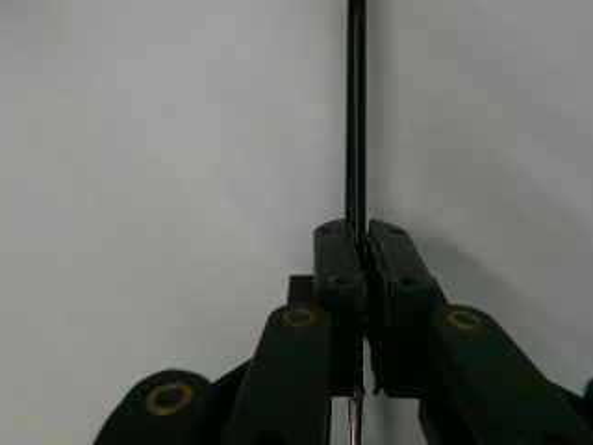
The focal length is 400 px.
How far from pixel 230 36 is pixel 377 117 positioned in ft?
0.188

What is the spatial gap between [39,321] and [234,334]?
0.066 meters

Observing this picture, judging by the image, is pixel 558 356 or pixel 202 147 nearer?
pixel 558 356

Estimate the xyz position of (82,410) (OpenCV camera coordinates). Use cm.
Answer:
(-6.5, 5.8, 12.5)

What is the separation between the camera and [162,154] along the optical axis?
13.4 cm

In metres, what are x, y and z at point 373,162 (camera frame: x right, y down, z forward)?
(0.023, -0.018, 0.119)

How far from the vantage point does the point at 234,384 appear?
2.51 inches

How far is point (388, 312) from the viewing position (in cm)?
7.4

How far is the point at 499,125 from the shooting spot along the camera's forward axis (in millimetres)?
114

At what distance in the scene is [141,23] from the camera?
5.64 inches

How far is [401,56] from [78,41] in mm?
114

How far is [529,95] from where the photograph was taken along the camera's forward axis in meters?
0.113

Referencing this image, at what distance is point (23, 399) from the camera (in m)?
0.130

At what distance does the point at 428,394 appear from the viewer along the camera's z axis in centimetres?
7.1

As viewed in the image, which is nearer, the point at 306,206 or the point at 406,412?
the point at 406,412

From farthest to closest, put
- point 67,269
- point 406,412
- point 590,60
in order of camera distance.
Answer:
point 67,269, point 590,60, point 406,412

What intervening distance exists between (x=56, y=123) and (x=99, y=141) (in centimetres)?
1.9

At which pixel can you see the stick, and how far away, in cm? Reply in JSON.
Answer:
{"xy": [354, 112], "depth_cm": 11.1}
